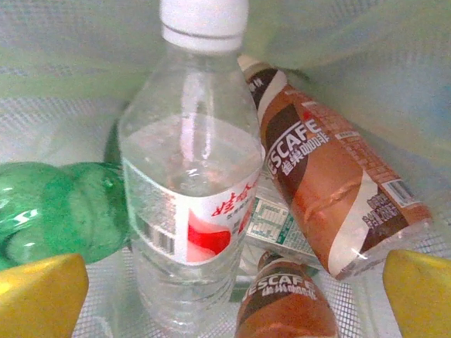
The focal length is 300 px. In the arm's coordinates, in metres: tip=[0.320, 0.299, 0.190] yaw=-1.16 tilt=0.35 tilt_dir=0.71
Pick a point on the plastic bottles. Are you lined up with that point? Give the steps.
Plastic bottles: at (189, 191)
Spot straight below the gripper: (247, 212)
Gap right in the picture ≈ -0.023 m
Gap up in the picture ≈ 0.015 m
Picture right, in the arm's axes = (cos(yaw), sin(yaw)) = (cos(-1.16), sin(-1.16)) = (0.399, -0.917)
Picture up, in the arm's axes = (-sin(yaw), cos(yaw)) = (0.917, 0.399)
Move = gap right * picture right + gap up * picture up = -0.023 * (0.399, -0.917) + 0.015 * (0.917, 0.399) = (0.005, 0.027) m
Target = tip + move = (0.320, 0.299) + (0.005, 0.027) = (0.325, 0.326) m
Distance to move = sqrt(0.005^2 + 0.027^2) = 0.027 m
Lined up (within 0.02 m)? 0.027 >= 0.02, so no
